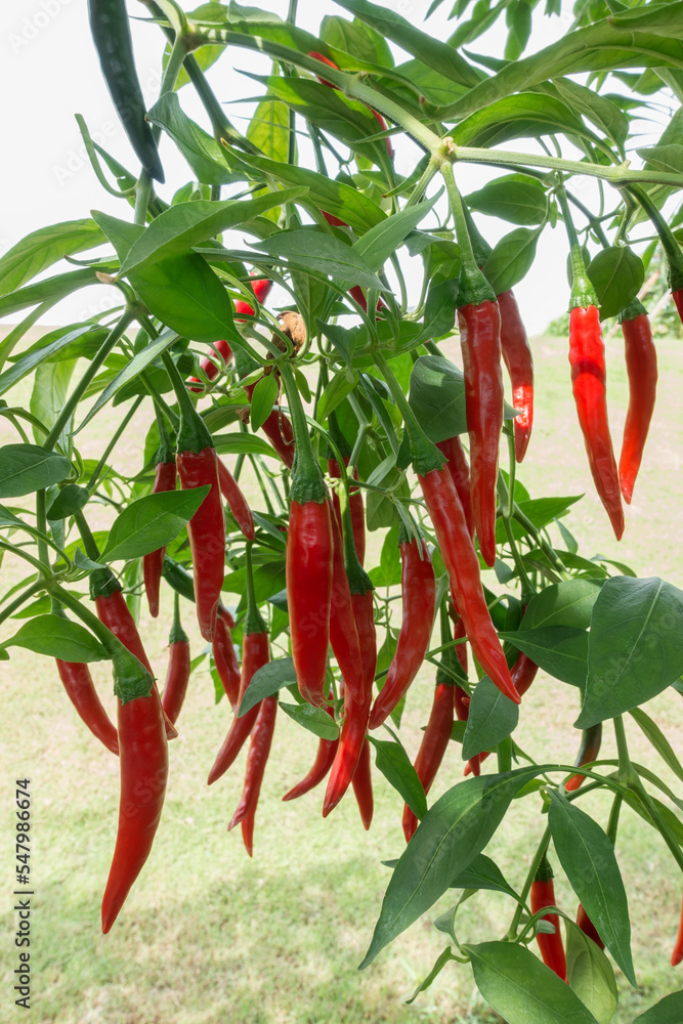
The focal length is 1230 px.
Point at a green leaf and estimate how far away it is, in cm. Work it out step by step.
Pixel: (593, 876)
Opposite edges: (554, 790), (634, 984)
Span in the image = sqrt((634 - 554)^2 + (984 - 790)^2) = 210 px
True span ≈ 7.4 cm
Depth = focal length * true span / span in the image = 1230 * 7.4 / 210 = 43.3 cm
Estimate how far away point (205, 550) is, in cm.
41.9
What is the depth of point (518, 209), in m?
0.410
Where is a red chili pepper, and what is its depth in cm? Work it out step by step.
Pixel: (482, 414)
Opposite edges: (480, 303), (486, 563)
Span in the image = sqrt((486 - 480)^2 + (563 - 303)^2) = 260 px
True span ≈ 7.8 cm
Depth = focal length * true span / span in the image = 1230 * 7.8 / 260 = 36.9 cm
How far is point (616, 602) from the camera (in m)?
0.397
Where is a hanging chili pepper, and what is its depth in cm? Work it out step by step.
Pixel: (249, 669)
Opposite edges: (214, 781), (251, 546)
Span in the image = sqrt((251 - 214)^2 + (781 - 546)^2) = 238 px
True span ≈ 10.2 cm
Depth = focal length * true span / span in the image = 1230 * 10.2 / 238 = 52.7 cm
